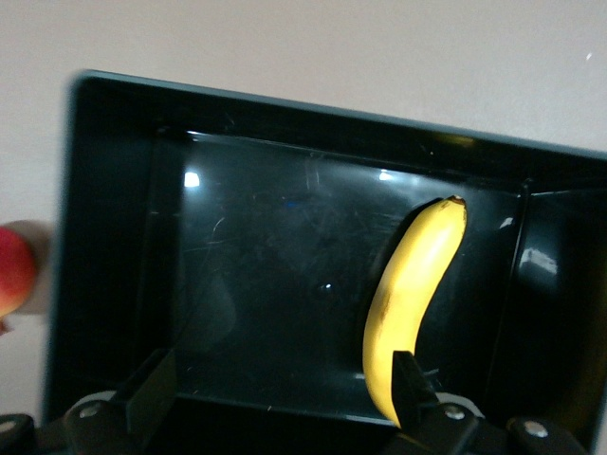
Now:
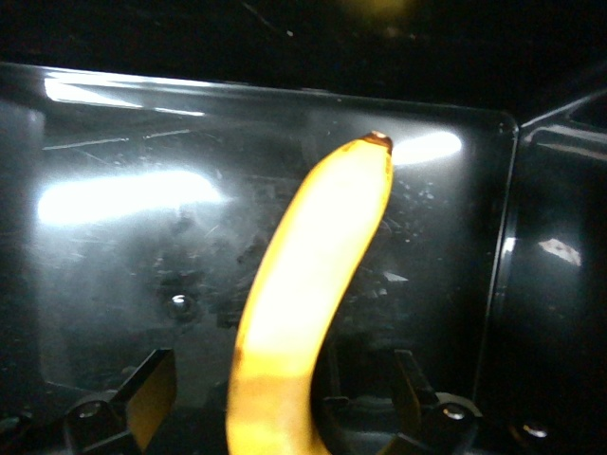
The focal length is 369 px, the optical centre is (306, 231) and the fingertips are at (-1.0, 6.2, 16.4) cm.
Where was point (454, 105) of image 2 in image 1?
[495, 179]
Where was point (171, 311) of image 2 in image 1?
[319, 294]
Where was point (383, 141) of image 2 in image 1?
[461, 201]
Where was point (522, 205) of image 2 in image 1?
[529, 237]
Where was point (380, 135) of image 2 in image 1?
[457, 197]
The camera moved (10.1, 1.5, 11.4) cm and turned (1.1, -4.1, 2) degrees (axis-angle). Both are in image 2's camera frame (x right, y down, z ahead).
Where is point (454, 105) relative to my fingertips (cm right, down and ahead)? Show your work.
In image 1: (495, 179)
Lens distortion: small
Without the rotation = (495, 179) rotated by (-1.1, 4.1, -2) degrees = (527, 177)
Disparity in x = 527 - 454 = 73 px
Pixels from centre = 527 - 306 = 221 px
Depth = (focal length * move right - pixels from centre * move ahead) / disparity = (369 * 10.1 - 221 * 11.4) / 73 = (3726.9 - 2519.4) / 73 = 1207.5 / 73 = 16.5 cm
Right of the camera = (x - centre x) * depth / focal length = (454 - 306) * 16.5 / 369 = 6.6 cm
Down from the camera = (y - centre y) * depth / focal length = (105 - 231) * 16.5 / 369 = -5.6 cm
Offset = (right, down, depth) - fingertips = (6.6, -5.6, 16.5) - (-1.0, 6.2, 16.4) = (7.6, -11.8, 0.1) cm
Between the fingers? no
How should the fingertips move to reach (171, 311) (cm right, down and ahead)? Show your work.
In image 1: (319, 294)
Lens distortion: small
Without the rotation = (319, 294) rotated by (-1.1, 4.1, -2) degrees = (348, 301)
Disparity in x = 348 - 171 = 177 px
Pixels from centre = 348 - 306 = 42 px
Depth = (focal length * move right - pixels from centre * move ahead) / disparity = (369 * 10.1 - 42 * 11.4) / 177 = (3726.9 - 478.8) / 177 = 3248.1 / 177 = 18.4 cm
Right of the camera = (x - centre x) * depth / focal length = (171 - 306) * 18.4 / 369 = -6.7 cm
Down from the camera = (y - centre y) * depth / focal length = (311 - 231) * 18.4 / 369 = 4.0 cm
Offset = (right, down, depth) - fingertips = (-6.7, 4.0, 18.4) - (-1.0, 6.2, 16.4) = (-5.7, -2.2, 2.0) cm
Between the fingers? no
